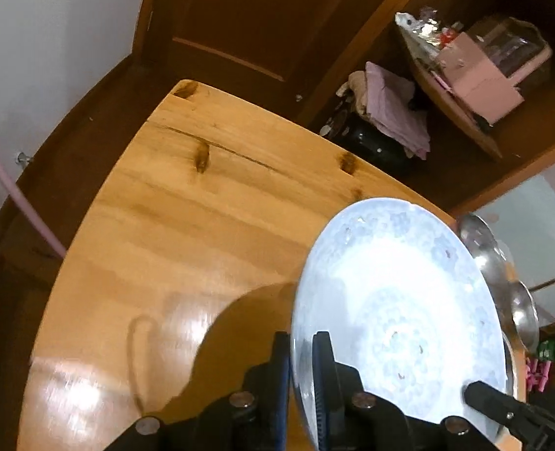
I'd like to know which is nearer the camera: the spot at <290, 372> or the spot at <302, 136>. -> the spot at <290, 372>
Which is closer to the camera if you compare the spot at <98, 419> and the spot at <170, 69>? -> the spot at <98, 419>
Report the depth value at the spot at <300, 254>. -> approx. 26.0 centimetres
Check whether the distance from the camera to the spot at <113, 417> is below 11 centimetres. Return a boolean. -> false
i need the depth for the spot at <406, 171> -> approx. 96.6 centimetres
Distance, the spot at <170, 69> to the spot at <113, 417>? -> approx. 138.5 centimetres
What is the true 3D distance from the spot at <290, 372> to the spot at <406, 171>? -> approx. 100.6 centimetres
